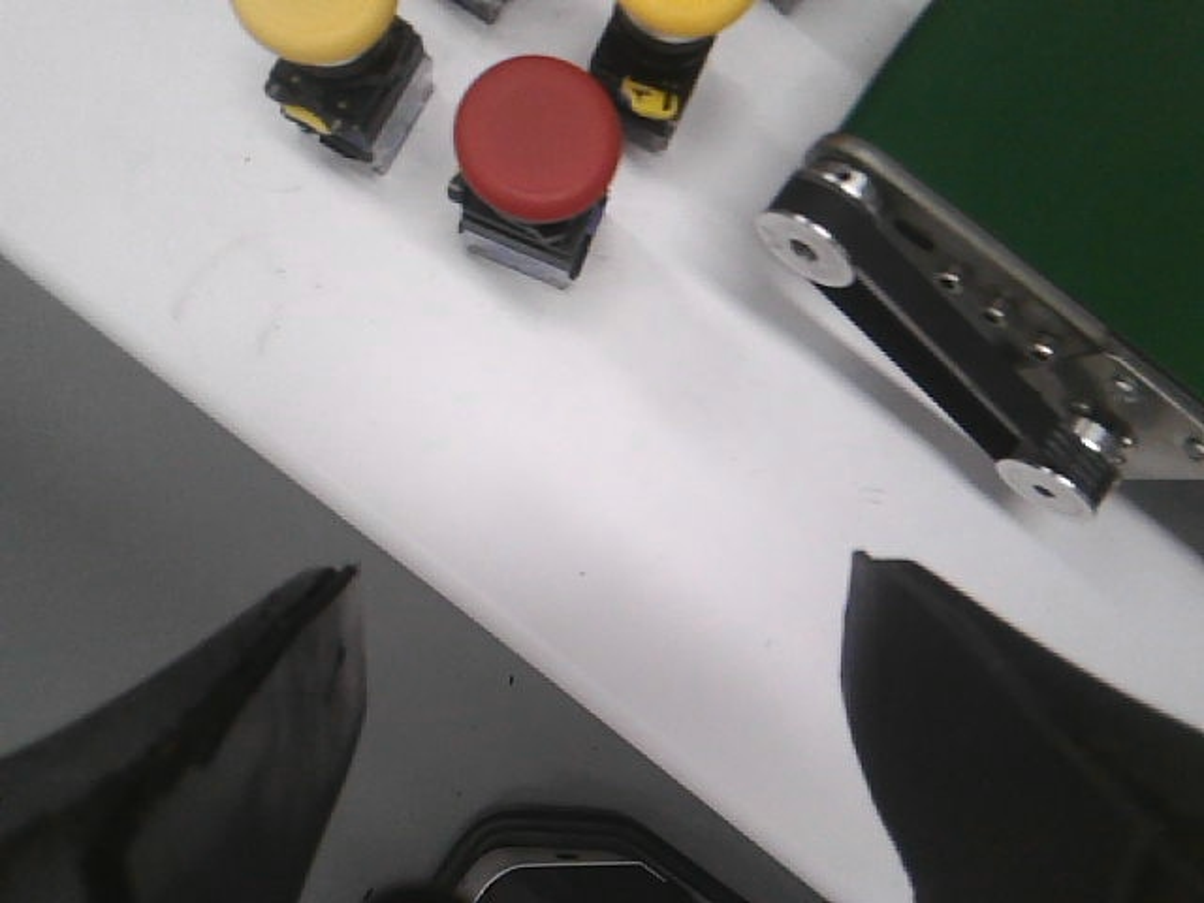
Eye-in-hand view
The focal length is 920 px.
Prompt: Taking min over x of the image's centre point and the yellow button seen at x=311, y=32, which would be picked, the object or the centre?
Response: The object.

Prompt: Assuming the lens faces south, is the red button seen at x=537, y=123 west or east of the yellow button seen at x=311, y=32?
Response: West.

